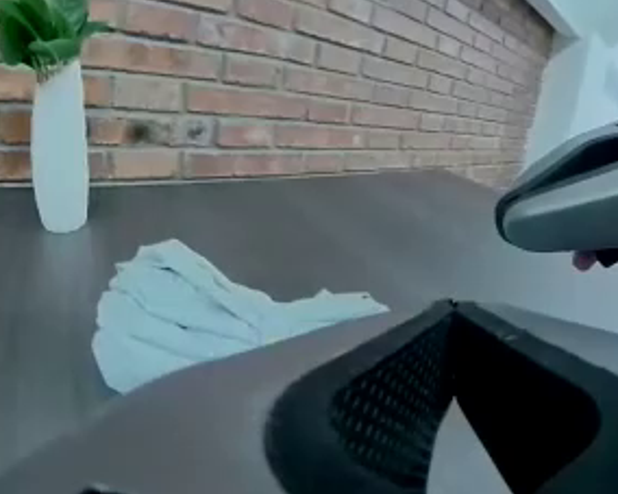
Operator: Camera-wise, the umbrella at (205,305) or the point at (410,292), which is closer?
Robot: The umbrella at (205,305)
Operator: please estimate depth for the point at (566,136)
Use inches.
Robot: Approximately 43.7in
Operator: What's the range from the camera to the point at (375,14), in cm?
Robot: Approximately 62.9cm
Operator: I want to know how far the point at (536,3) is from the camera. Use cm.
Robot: Approximately 74.5cm
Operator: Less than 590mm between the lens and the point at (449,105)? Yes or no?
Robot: No
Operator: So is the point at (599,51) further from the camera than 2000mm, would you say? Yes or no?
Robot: No
